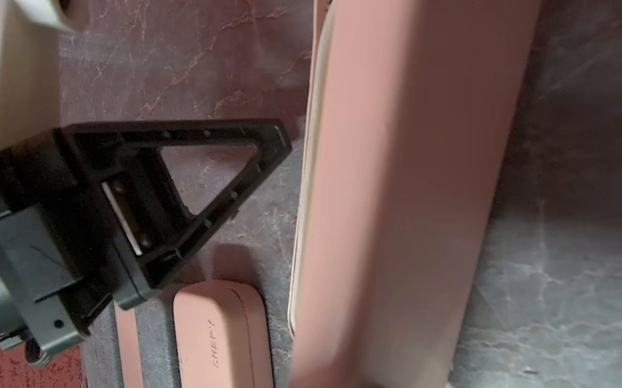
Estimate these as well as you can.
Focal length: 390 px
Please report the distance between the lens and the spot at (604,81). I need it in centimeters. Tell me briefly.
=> In camera coordinates, the spot at (604,81) has a depth of 10.4 cm.
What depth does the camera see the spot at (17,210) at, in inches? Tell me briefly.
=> The spot at (17,210) has a depth from the camera of 5.1 in.
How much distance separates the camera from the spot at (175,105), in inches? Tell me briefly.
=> The distance between the lens and the spot at (175,105) is 12.3 in.
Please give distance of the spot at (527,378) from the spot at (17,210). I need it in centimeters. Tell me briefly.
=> The spot at (527,378) and the spot at (17,210) sit about 17.5 cm from each other.
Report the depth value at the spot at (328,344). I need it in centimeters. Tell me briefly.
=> Relative to the camera, the spot at (328,344) sits at a depth of 7.1 cm.
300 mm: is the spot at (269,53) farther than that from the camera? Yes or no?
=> No.
